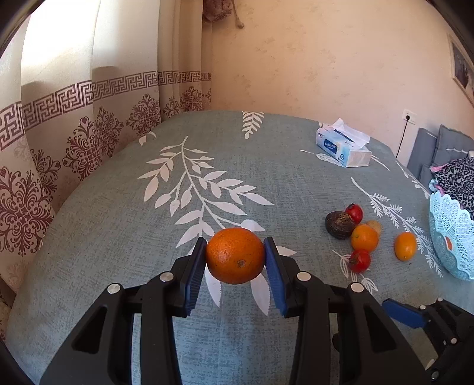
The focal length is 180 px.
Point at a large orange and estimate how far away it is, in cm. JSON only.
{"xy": [234, 251], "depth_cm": 10.0}
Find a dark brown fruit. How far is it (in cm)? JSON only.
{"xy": [339, 224], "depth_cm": 19.5}
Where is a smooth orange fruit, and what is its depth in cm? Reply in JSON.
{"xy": [364, 238], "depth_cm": 16.6}
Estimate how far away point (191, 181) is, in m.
0.275
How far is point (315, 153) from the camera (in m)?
0.378
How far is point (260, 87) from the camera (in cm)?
97.2
